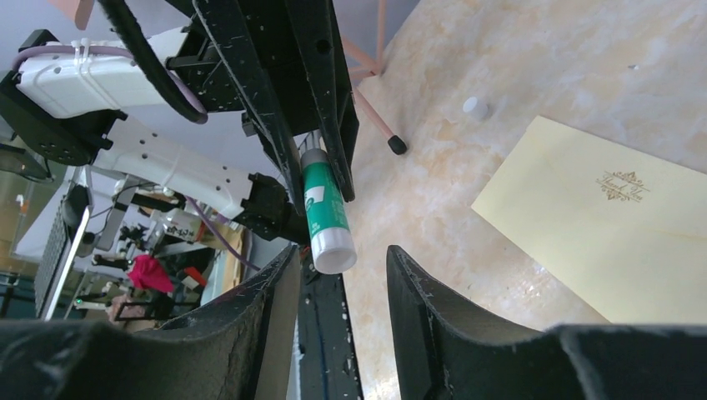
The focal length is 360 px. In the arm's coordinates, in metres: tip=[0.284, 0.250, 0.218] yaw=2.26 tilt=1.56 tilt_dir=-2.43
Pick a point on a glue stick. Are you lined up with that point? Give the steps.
Glue stick: at (330, 235)
Spot straight below the gripper: (574, 347)
Offset right in the image ≈ -0.007 m
Offset up in the image ≈ 0.011 m
Image right, in the arm's axes = (cos(yaw), sin(yaw)) = (cos(2.26), sin(2.26)) = (-0.636, 0.772)
Image up, in the arm's axes = (-sin(yaw), cos(yaw)) = (-0.772, -0.636)
Move = offset right × image right + offset up × image up = -0.007 × (-0.636, 0.772) + 0.011 × (-0.772, -0.636) = (-0.004, -0.012) m
Goal = tip + move = (0.284, 0.250) + (-0.004, -0.012) = (0.280, 0.238) m
Distance to move = √((-0.004)² + (-0.012)²) = 0.013 m
Lined up (within 0.02 m)? 0.013 < 0.02, so yes
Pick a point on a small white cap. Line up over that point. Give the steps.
Small white cap: at (474, 107)
Spot straight below the gripper: (574, 347)
Offset right in the image ≈ -0.002 m
Offset up in the image ≈ 0.253 m
Image right, in the arm's axes = (cos(yaw), sin(yaw)) = (cos(2.26), sin(2.26)) = (-0.636, 0.772)
Image up, in the arm's axes = (-sin(yaw), cos(yaw)) = (-0.772, -0.636)
Move = offset right × image right + offset up × image up = -0.002 × (-0.636, 0.772) + 0.253 × (-0.772, -0.636) = (-0.194, -0.162) m
Goal = tip + move = (0.284, 0.250) + (-0.194, -0.162) = (0.090, 0.088) m
Distance to move = √((-0.194)² + (-0.162)²) = 0.253 m
Already lined up (within 0.02 m)? 0.253 ≥ 0.02, so no
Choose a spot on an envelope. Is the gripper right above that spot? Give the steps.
Envelope: at (595, 204)
Spot straight below the gripper: (574, 347)
Offset right in the image ≈ 0.054 m
Offset up in the image ≈ 0.092 m
Image right, in the arm's axes = (cos(yaw), sin(yaw)) = (cos(2.26), sin(2.26)) = (-0.636, 0.772)
Image up, in the arm's axes = (-sin(yaw), cos(yaw)) = (-0.772, -0.636)
Move = offset right × image right + offset up × image up = 0.054 × (-0.636, 0.772) + 0.092 × (-0.772, -0.636) = (-0.105, -0.017) m
Goal = tip + move = (0.284, 0.250) + (-0.105, -0.017) = (0.179, 0.233) m
Distance to move = √((-0.105)² + (-0.017)²) = 0.106 m
Lined up (within 0.02 m)? 0.106 ≥ 0.02, so no
